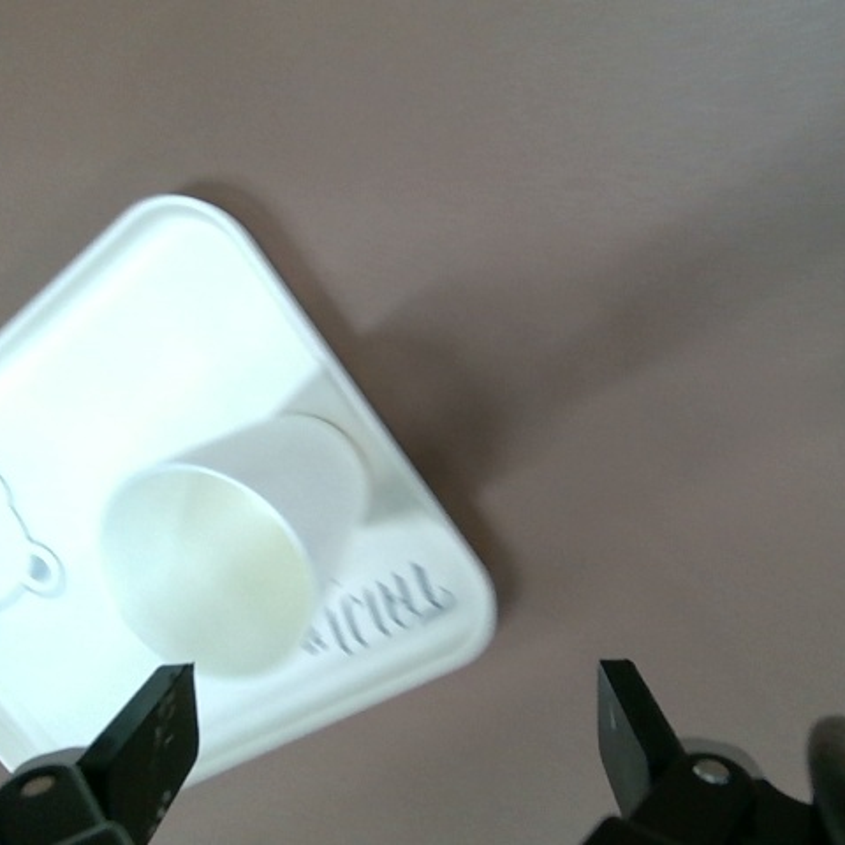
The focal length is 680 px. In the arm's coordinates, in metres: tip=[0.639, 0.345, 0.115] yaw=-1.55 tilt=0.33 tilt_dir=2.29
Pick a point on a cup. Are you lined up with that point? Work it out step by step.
Cup: at (210, 602)
Spot straight below the gripper: (484, 487)
Offset right in the picture ≈ -0.072 m
Offset up in the picture ≈ -0.011 m
Picture right, in the arm's axes = (cos(yaw), sin(yaw)) = (cos(-1.55), sin(-1.55)) = (0.021, -1.000)
Picture up, in the arm's axes = (-sin(yaw), cos(yaw)) = (1.000, 0.021)
Move = offset right · picture right + offset up · picture up = -0.072 · (0.021, -1.000) + (-0.011) · (1.000, 0.021) = (-0.013, 0.072) m
New position = tip + move = (0.639, 0.345) + (-0.013, 0.072) = (0.626, 0.417) m
Distance to move = √((-0.013)² + 0.072²) = 0.073 m
Lined up (within 0.02 m)? 0.073 ≥ 0.02, so no
